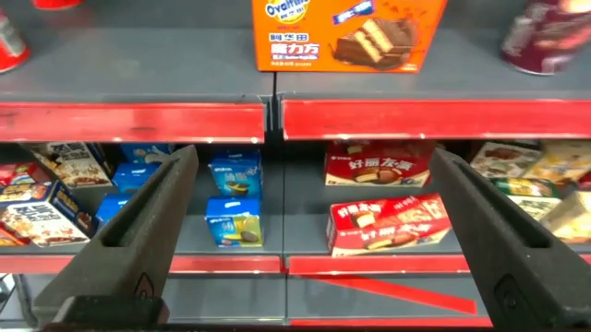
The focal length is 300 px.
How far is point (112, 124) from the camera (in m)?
0.309
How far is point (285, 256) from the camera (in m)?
0.634
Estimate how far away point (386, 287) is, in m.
0.953
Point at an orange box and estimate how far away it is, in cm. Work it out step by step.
Location: (346, 34)
Endpoints: (254, 36), (433, 36)
Span in pixels = 433 - 254 = 179 px
True span ≈ 17.4 cm
Distance from the camera = focal length * true span / span in pixels = 300 * 17.4 / 179 = 29.2 cm
